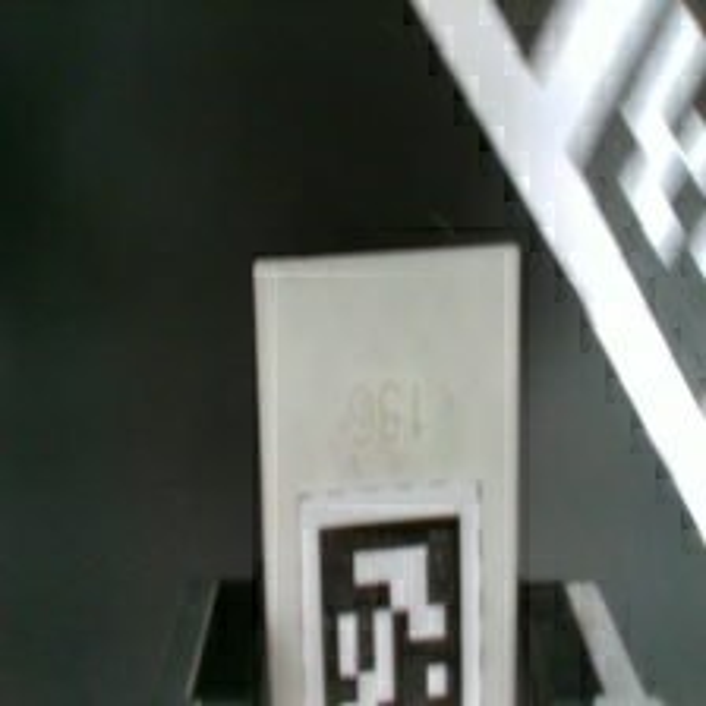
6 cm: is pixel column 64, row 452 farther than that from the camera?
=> yes
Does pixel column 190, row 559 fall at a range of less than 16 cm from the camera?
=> yes
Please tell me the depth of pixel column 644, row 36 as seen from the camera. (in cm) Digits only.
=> 11.1
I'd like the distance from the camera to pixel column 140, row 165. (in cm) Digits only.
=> 11.3
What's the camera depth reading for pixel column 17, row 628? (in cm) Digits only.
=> 12.8
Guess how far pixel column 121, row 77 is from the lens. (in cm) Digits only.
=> 11.1
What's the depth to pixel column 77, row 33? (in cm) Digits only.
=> 10.9
